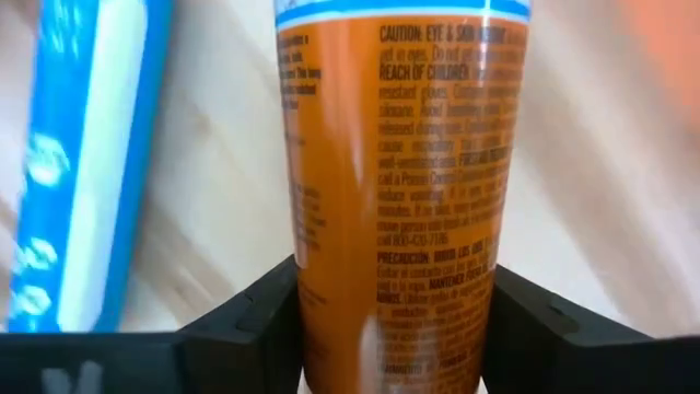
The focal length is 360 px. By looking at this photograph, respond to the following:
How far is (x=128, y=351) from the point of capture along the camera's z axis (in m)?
0.036

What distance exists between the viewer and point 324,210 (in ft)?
0.202

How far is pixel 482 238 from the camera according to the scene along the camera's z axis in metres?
0.065

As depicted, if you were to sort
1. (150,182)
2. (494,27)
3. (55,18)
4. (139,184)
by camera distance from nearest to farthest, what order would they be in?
(494,27) < (55,18) < (139,184) < (150,182)

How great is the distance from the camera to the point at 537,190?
200 millimetres

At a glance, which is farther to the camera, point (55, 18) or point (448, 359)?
point (55, 18)

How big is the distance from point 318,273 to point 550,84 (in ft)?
0.606

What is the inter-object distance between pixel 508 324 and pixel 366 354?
0.031 meters

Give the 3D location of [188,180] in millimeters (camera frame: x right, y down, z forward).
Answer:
(-90, -11, 197)

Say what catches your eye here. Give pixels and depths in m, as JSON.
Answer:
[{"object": "smooth orange sealant tube", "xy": [389, 187], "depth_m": 0.056}]

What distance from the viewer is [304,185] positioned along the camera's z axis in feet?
0.210

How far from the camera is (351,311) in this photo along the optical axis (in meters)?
0.064

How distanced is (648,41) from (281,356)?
0.781ft

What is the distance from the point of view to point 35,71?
0.139 metres

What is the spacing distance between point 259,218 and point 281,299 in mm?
134

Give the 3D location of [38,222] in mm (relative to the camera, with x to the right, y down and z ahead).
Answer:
(-127, 10, 144)

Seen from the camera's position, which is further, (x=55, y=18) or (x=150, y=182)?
(x=150, y=182)

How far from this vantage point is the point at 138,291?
205mm
